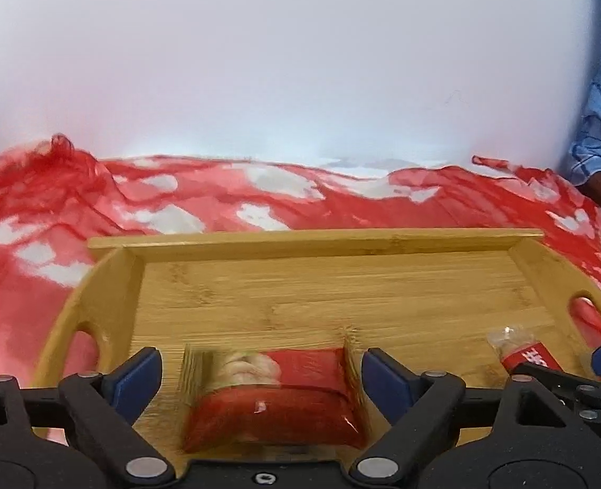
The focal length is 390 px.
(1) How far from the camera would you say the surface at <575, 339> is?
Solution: around 23 centimeters
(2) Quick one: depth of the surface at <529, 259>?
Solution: around 30 centimeters
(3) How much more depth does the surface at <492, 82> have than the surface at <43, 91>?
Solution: around 8 centimeters
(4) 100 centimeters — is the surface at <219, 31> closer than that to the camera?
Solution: yep
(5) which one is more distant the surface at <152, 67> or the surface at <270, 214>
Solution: the surface at <152, 67>
